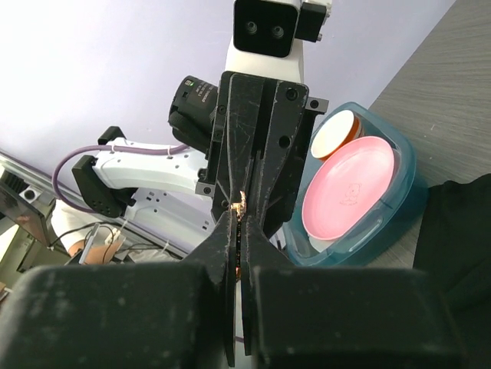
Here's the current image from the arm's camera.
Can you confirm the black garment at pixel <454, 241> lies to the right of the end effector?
Yes

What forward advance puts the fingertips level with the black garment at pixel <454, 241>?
88 millimetres

